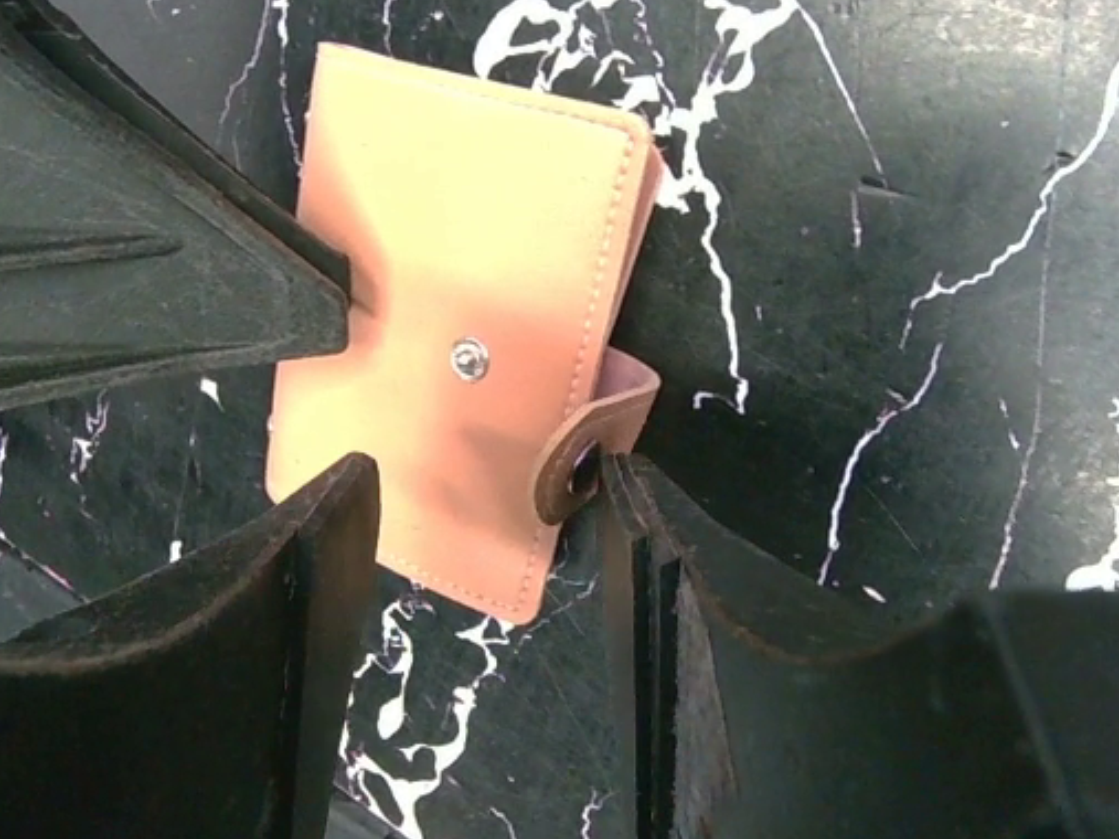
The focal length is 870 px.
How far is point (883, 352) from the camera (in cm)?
15.5
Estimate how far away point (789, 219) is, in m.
0.156
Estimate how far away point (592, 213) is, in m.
0.151
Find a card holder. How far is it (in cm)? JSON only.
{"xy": [484, 206], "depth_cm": 16.0}
